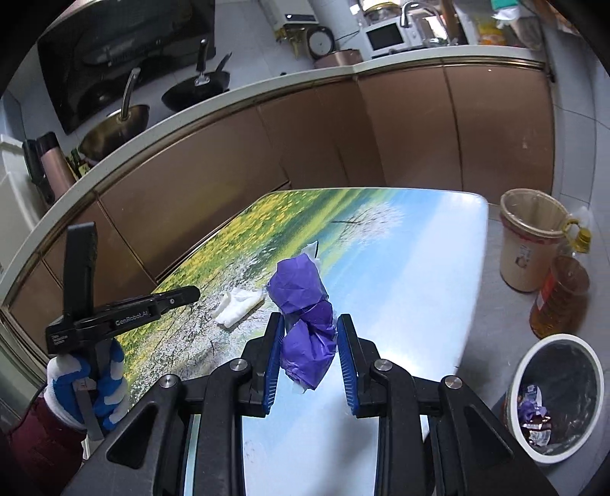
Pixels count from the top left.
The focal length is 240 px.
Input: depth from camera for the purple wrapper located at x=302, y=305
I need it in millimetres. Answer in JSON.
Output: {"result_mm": 113}
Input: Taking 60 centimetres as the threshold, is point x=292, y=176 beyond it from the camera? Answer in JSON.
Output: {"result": true}
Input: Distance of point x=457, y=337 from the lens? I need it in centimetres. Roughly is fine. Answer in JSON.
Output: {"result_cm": 18}
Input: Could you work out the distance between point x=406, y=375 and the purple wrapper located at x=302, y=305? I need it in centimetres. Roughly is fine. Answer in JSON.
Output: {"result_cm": 6}
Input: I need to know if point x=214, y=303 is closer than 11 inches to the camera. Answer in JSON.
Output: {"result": false}
